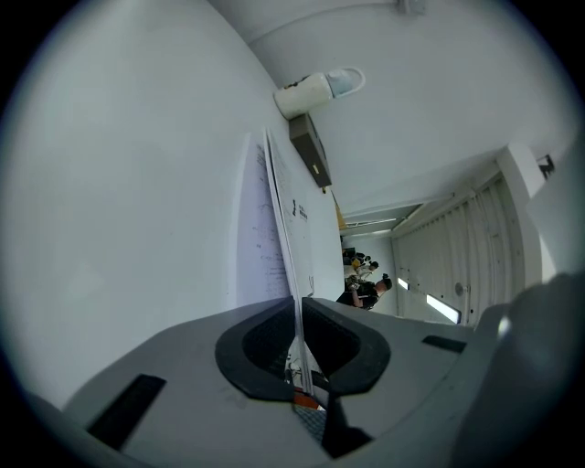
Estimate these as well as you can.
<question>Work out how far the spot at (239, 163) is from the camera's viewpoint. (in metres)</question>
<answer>~0.131 m.</answer>
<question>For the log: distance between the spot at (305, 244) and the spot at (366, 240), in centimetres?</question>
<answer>~528.1 cm.</answer>
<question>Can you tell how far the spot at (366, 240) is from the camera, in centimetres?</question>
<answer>~480.7 cm.</answer>
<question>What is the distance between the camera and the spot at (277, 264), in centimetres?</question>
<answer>~16.2 cm.</answer>
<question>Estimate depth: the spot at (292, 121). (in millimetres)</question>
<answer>~302 mm.</answer>
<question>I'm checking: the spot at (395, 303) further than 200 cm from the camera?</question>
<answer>Yes.</answer>
